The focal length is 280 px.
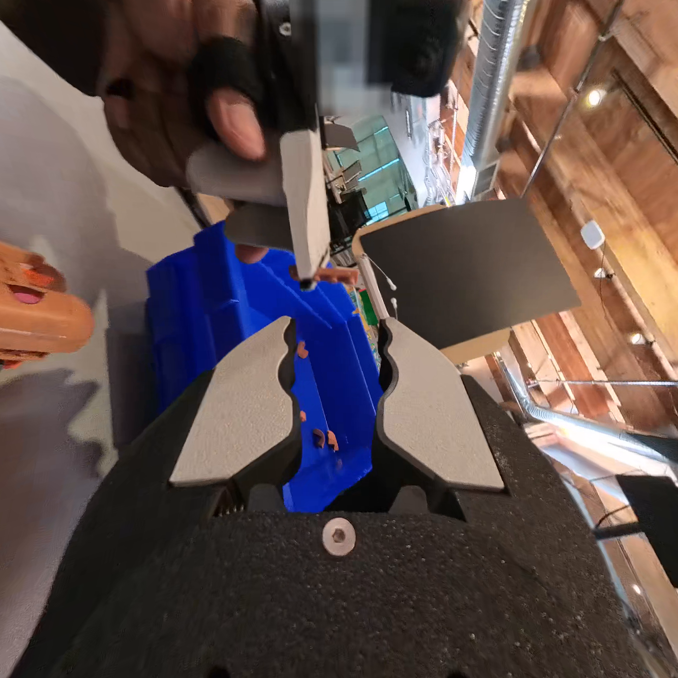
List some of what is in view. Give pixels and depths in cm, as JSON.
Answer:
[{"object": "plate", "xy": [339, 274], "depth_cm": 13.0}, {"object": "brown brick model", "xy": [36, 315], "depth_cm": 11.9}, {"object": "blue bin", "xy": [220, 311], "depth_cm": 18.5}]

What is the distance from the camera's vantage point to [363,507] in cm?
13.3

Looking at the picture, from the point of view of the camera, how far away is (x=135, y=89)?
140 mm

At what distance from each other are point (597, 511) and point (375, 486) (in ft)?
23.87

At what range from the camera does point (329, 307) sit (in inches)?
15.21

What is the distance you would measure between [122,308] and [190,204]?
0.20 metres

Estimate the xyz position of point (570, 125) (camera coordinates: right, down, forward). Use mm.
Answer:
(2474, -2282, 3041)

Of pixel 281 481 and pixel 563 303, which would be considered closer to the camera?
pixel 281 481

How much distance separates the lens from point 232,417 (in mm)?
76

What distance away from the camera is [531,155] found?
4055 mm

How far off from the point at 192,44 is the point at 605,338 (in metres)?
5.04

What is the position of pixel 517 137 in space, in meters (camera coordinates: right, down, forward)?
(2.646, -2.981, 4.209)

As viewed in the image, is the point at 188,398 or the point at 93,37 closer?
the point at 188,398

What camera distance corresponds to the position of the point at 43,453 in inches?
5.89

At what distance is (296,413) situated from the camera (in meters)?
0.08

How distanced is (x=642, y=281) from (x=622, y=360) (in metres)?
1.47

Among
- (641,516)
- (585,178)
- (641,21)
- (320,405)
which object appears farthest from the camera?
(585,178)

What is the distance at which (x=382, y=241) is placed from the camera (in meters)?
0.61
